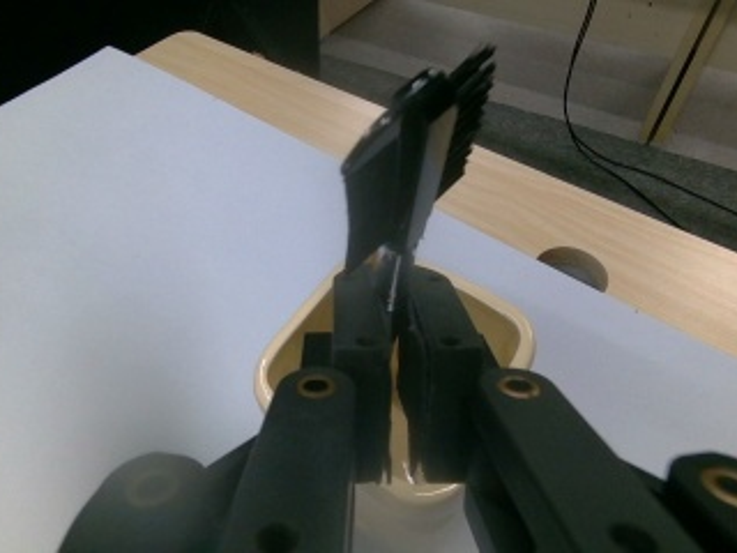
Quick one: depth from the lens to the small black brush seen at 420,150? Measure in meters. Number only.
0.082
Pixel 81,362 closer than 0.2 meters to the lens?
No.
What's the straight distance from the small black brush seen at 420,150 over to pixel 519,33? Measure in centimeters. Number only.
191.0
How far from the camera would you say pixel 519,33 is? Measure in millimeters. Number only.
1735
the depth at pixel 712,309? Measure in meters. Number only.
0.335
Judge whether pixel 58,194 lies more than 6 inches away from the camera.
Yes.
